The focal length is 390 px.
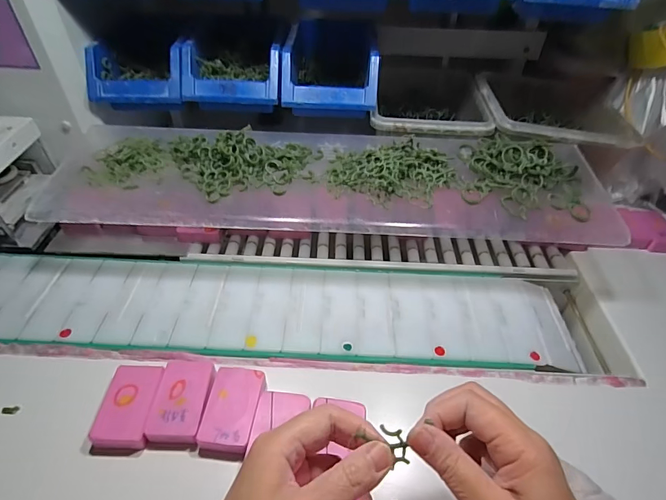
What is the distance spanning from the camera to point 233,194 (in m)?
0.423

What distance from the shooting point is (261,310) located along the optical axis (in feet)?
1.403

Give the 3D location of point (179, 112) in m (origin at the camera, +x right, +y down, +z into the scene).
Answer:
(-0.282, -0.253, 0.725)

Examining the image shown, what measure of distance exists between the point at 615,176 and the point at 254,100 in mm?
527

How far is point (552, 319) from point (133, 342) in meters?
0.451

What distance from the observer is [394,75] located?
0.663m

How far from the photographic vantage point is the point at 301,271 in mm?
475

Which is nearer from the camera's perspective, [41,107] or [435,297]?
[435,297]

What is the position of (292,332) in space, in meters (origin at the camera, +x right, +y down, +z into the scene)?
(-0.042, 0.085, 0.411)

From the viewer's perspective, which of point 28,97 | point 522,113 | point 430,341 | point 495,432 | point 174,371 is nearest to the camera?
point 495,432

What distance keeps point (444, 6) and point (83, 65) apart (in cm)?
45.5

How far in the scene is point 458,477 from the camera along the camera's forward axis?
0.702 ft

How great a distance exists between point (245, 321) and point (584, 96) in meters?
0.622

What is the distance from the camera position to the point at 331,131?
2.393 ft

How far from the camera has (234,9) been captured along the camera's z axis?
61.9cm

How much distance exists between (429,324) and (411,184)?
0.152 m

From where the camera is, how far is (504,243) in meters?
0.535

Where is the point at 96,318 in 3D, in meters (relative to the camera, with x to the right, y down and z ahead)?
(-0.250, 0.072, 0.416)

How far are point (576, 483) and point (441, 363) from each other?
0.142m

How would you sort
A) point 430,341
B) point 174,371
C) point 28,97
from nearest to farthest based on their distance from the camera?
point 174,371 → point 430,341 → point 28,97

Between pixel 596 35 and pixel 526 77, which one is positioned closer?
pixel 596 35

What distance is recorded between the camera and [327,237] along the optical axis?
0.529 m

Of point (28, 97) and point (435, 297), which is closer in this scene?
point (435, 297)
